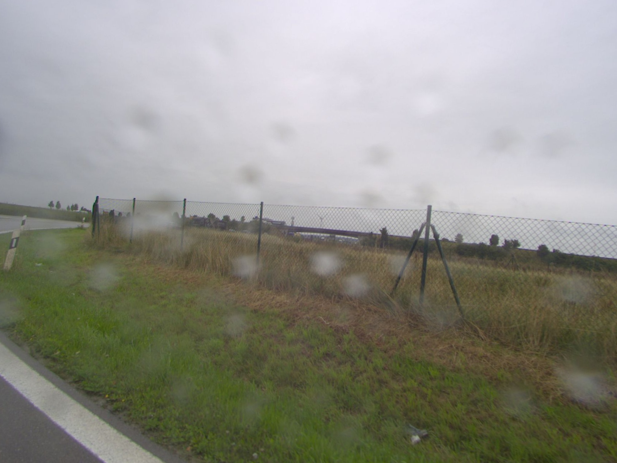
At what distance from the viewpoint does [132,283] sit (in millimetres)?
8393

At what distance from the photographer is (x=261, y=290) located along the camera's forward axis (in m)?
7.46

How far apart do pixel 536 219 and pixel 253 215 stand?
17.0 ft

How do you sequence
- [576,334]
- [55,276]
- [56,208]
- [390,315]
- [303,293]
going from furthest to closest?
[56,208], [55,276], [303,293], [390,315], [576,334]

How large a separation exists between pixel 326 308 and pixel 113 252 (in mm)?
8710

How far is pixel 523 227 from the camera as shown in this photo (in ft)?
17.0

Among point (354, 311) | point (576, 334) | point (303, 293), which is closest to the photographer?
point (576, 334)

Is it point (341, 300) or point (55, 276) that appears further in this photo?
point (55, 276)

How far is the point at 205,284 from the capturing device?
316 inches

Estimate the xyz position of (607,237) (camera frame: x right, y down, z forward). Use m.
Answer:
(3.70, 0.07, 4.68)

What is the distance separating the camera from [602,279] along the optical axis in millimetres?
29361

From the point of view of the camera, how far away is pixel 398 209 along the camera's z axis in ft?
19.5

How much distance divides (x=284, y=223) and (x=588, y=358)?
5.13 m

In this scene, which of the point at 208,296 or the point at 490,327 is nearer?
the point at 490,327

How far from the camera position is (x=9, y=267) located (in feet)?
27.4

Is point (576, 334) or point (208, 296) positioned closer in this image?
point (576, 334)

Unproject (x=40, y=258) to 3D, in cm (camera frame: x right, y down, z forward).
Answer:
(-827, 81, 1180)

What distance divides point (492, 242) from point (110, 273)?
849cm

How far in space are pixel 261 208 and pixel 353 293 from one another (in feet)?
8.97

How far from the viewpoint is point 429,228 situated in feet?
18.5

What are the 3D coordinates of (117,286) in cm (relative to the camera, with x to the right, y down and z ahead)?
(-414, 115, 825)

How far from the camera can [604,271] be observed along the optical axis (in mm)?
35399

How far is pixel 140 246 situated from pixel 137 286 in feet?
11.2
